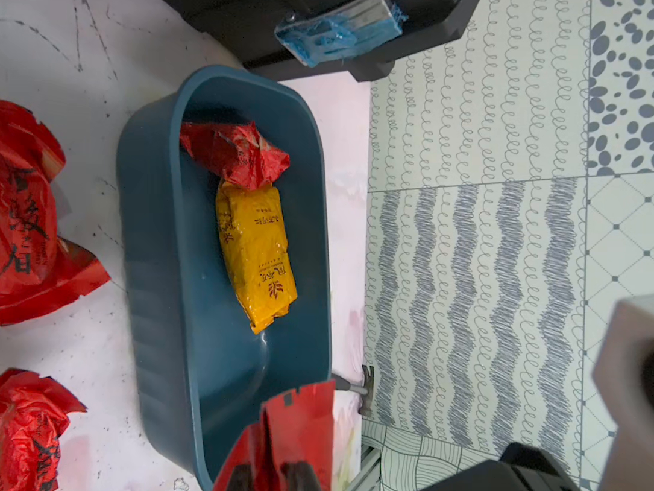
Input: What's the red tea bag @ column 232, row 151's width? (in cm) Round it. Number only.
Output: 4
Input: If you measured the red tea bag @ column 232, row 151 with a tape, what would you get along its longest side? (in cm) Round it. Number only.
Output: 7
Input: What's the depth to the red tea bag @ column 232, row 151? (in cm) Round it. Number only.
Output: 26
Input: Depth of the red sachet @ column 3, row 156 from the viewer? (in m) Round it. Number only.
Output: 0.17
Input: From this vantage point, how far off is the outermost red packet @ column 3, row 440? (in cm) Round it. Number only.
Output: 16
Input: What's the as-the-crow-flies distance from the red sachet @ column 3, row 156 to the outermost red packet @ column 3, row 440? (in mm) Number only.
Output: 108
